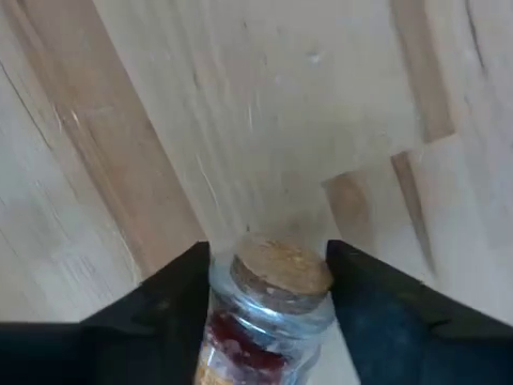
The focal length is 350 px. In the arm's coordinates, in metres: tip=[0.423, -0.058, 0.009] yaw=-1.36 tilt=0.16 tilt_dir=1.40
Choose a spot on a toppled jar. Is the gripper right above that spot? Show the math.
Toppled jar: pixel (271, 316)
Spot straight below the gripper: (267, 255)
Gap right in the picture ≈ 0.003 m
Gap up in the picture ≈ -0.006 m
Picture right, in the arm's axes = (cos(yaw), sin(yaw)) = (cos(-1.36), sin(-1.36)) = (0.209, -0.978)
Picture up, in the arm's axes = (-sin(yaw), cos(yaw)) = (0.978, 0.209)
Move = gap right × picture right + gap up × picture up = 0.003 × (0.209, -0.978) + (-0.006) × (0.978, 0.209) = (-0.005, -0.004) m
New position = tip + move = (0.423, -0.058) + (-0.005, -0.004) = (0.418, -0.062) m
Distance to move = √((-0.005)² + (-0.004)²) = 0.006 m
Lined up (within 0.02 m)? 0.006 < 0.02, so yes
